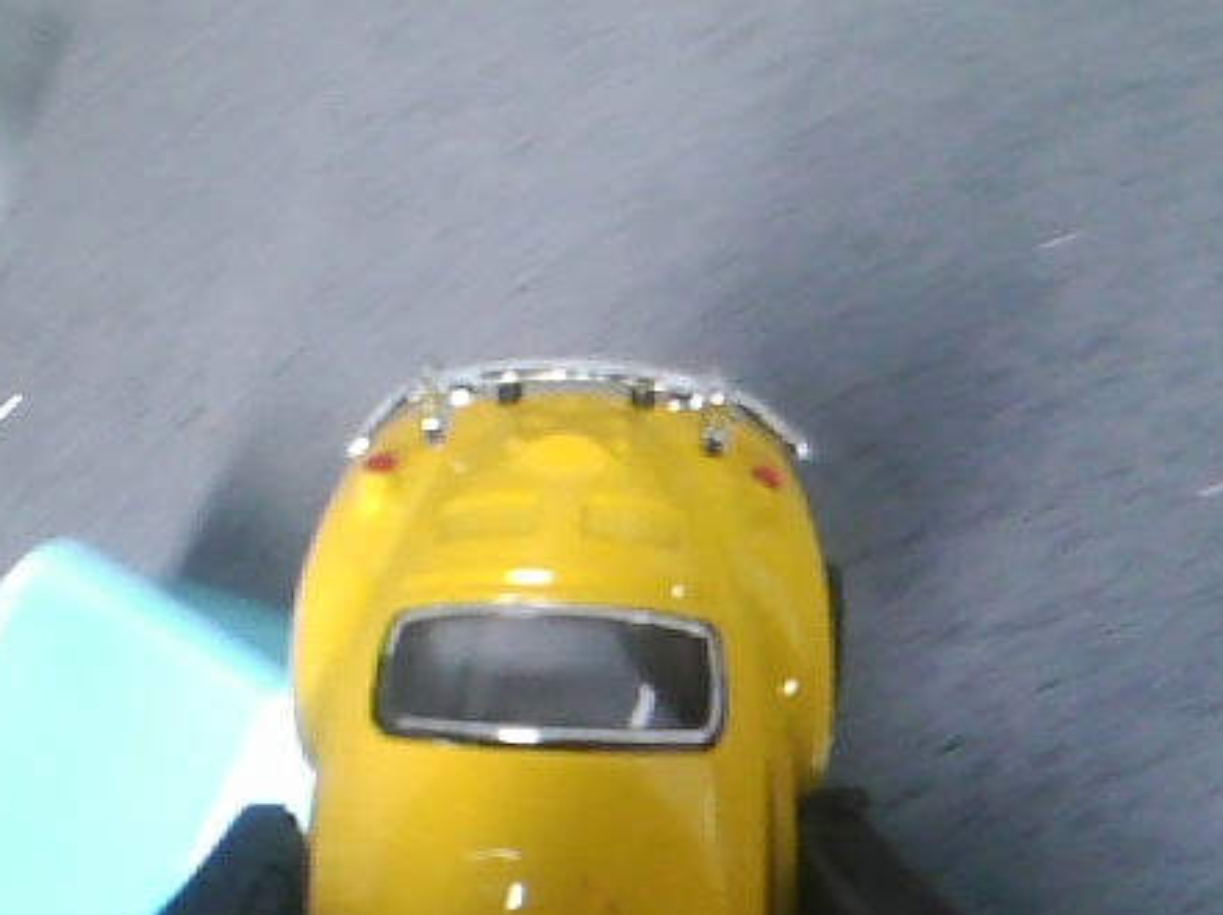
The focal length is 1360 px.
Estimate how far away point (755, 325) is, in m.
0.34
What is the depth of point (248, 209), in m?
0.40
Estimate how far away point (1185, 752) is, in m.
0.29
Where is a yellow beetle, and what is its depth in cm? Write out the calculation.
Location: (564, 655)
Endpoints: (311, 835), (793, 837)
Span in the image = √((793 − 311)² + (837 − 835)²) = 482 px
Physical span ≈ 3.7 cm
Distance from the camera = focal length × physical span / span in the image = 1360 × 3.7 / 482 = 10.4 cm
